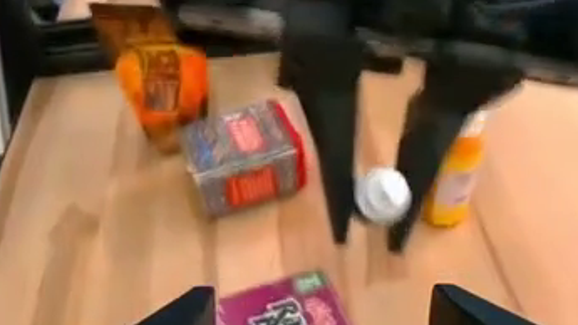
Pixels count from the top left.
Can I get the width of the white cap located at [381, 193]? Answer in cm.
1.8 centimeters
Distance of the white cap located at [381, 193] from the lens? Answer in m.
0.185 meters
